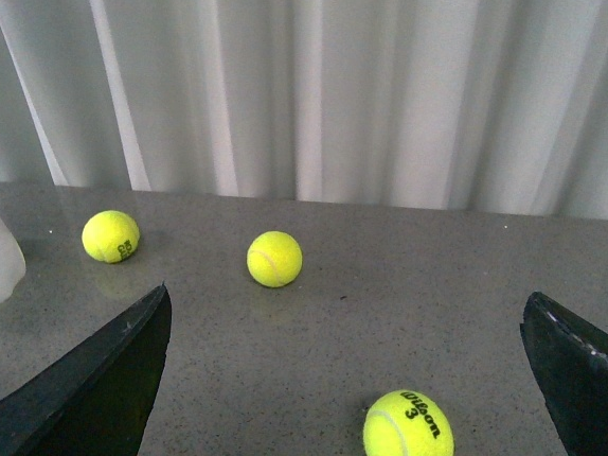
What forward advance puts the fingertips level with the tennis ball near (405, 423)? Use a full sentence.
The forward distance from the fingertips along the approach axis to the tennis ball near (405, 423) is 10.9 cm.

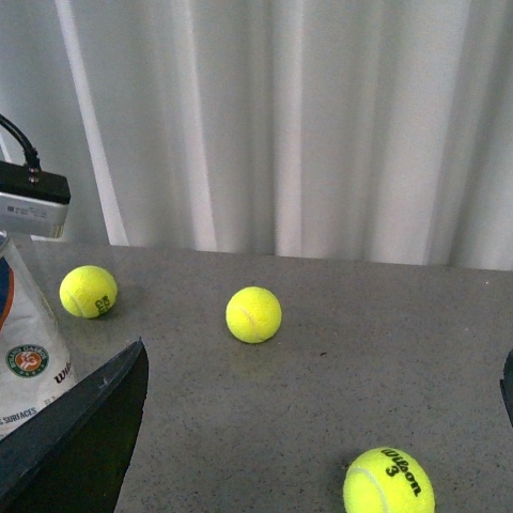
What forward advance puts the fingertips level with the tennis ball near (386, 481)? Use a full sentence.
The forward distance from the fingertips along the approach axis to the tennis ball near (386, 481) is 10.8 cm.

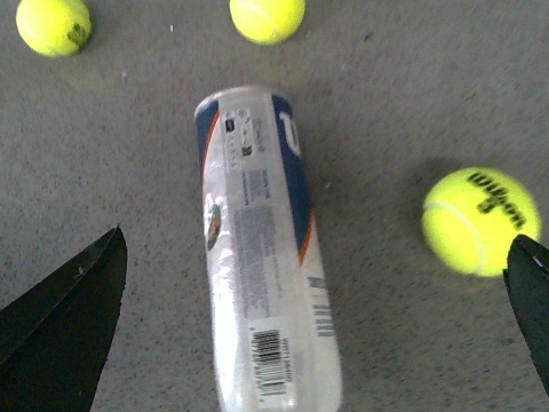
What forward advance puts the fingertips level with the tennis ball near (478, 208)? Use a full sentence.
The forward distance from the fingertips along the approach axis to the tennis ball near (478, 208) is 13.3 cm.

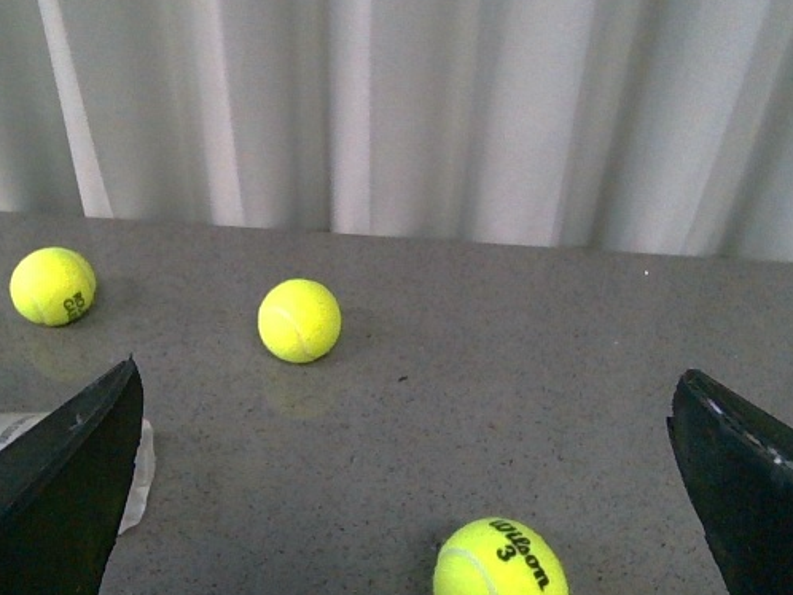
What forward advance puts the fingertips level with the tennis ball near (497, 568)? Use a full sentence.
The forward distance from the fingertips along the approach axis to the tennis ball near (497, 568) is 10.9 cm.

